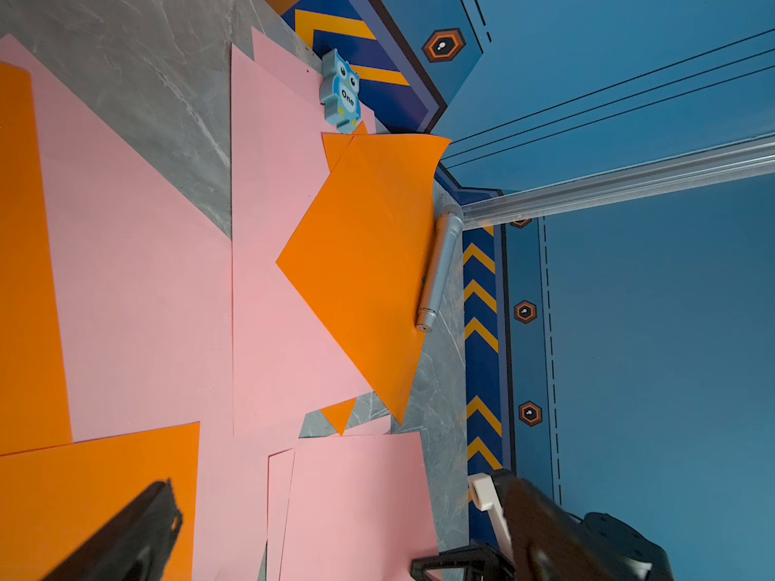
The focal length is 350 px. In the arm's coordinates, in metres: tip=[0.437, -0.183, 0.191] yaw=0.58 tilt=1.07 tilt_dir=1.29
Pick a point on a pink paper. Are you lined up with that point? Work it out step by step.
Pink paper: pixel (358, 530)
Going straight down, the gripper lands at: (97, 426)
Gap right in the picture ≈ 0.264 m
Gap up in the picture ≈ -0.145 m
Picture right, in the arm's axes = (cos(yaw), sin(yaw)) = (cos(0.58), sin(0.58)) = (0.836, 0.548)
Picture up, in the arm's axes = (-sin(yaw), cos(yaw)) = (-0.548, 0.836)
Move = gap right × picture right + gap up × picture up = 0.264 × (0.836, 0.548) + (-0.145) × (-0.548, 0.836) = (0.300, 0.023) m
Target = tip + move = (0.437, -0.183) + (0.300, 0.023) = (0.737, -0.160) m
Length of the move = √(0.300² + 0.023²) = 0.301 m
Lined up (within 0.02 m)? 0.301 ≥ 0.02, so no
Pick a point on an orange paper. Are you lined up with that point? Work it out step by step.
Orange paper: pixel (355, 255)
Going straight down, the gripper lands at: (97, 426)
Gap right in the picture ≈ 0.252 m
Gap up in the picture ≈ 0.147 m
Picture right, in the arm's axes = (cos(yaw), sin(yaw)) = (cos(0.58), sin(0.58)) = (0.836, 0.548)
Picture up, in the arm's axes = (-sin(yaw), cos(yaw)) = (-0.548, 0.836)
Move = gap right × picture right + gap up × picture up = 0.252 × (0.836, 0.548) + 0.147 × (-0.548, 0.836) = (0.130, 0.261) m
Target = tip + move = (0.437, -0.183) + (0.130, 0.261) = (0.567, 0.078) m
Length of the move = √(0.130² + 0.261²) = 0.292 m
Lined up (within 0.02 m)? 0.292 ≥ 0.02, so no
